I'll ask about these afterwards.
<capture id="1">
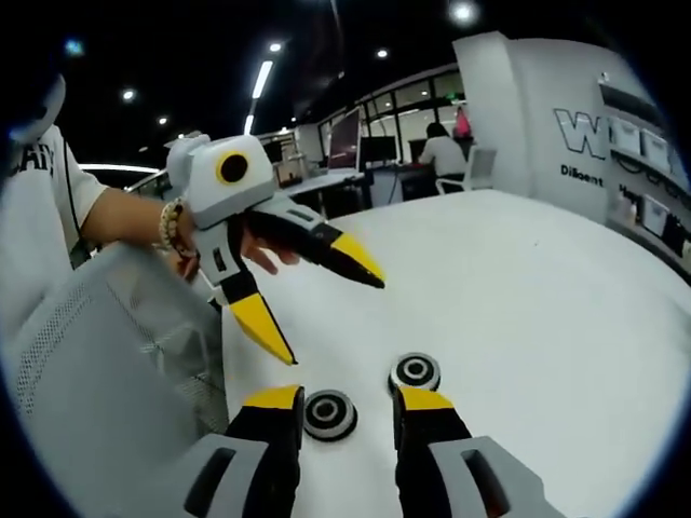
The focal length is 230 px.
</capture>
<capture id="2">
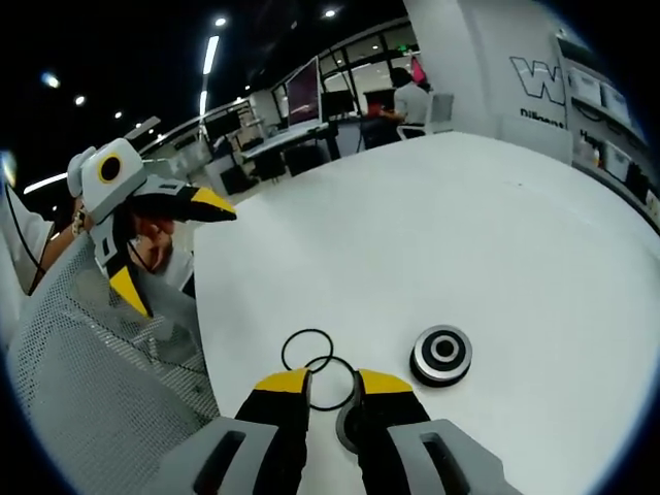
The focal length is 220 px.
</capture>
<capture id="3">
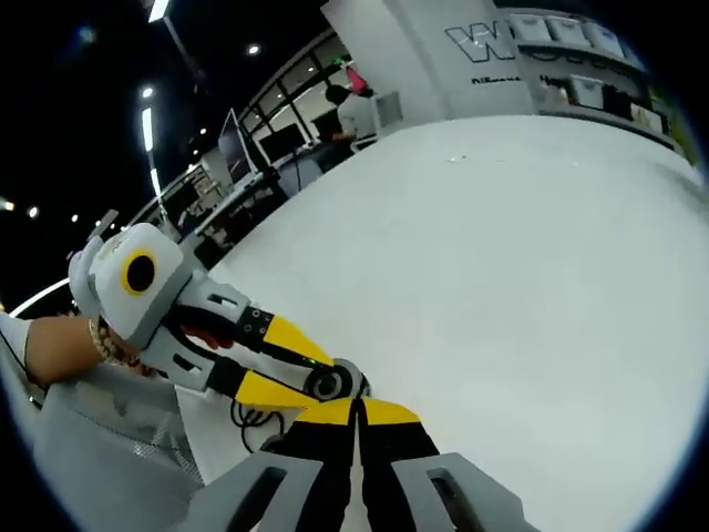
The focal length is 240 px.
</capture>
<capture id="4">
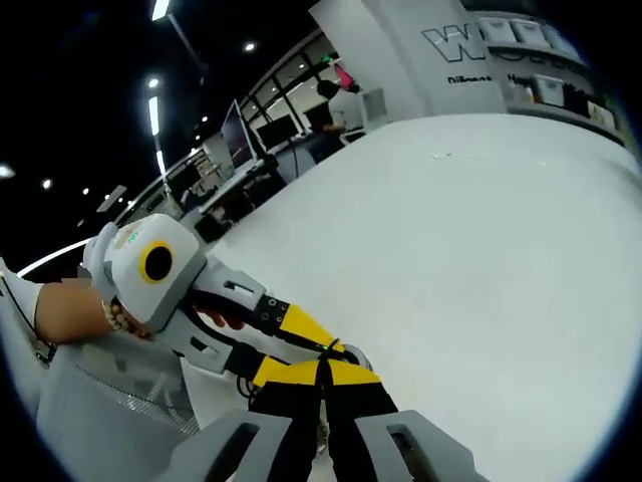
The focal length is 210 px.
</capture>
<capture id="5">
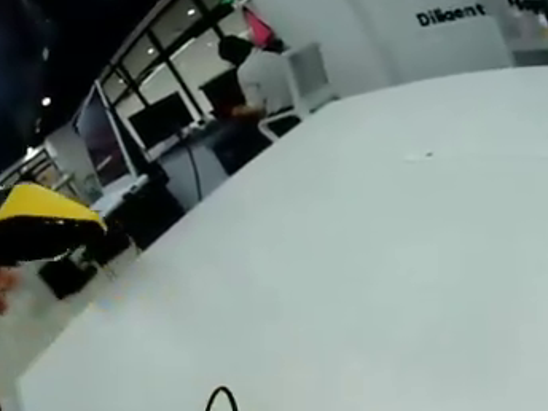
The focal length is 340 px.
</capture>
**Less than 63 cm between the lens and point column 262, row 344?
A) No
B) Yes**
B)

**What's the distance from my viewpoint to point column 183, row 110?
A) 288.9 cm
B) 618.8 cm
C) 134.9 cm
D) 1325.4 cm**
A)

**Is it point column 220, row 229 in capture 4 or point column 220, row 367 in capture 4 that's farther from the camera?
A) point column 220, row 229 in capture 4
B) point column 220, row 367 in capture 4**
A)

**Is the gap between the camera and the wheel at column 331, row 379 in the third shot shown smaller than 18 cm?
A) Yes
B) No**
A)

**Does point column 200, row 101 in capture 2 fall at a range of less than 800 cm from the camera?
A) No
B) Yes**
B)

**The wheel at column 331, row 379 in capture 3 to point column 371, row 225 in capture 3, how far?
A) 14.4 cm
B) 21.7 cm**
B)

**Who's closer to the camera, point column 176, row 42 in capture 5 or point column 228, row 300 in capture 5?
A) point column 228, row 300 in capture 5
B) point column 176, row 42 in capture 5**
A)

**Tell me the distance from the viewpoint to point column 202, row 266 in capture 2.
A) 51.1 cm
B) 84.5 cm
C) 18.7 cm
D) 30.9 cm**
D)

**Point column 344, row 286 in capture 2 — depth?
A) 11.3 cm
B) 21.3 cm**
B)

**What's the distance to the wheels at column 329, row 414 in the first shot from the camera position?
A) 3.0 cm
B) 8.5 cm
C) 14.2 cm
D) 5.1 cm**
C)

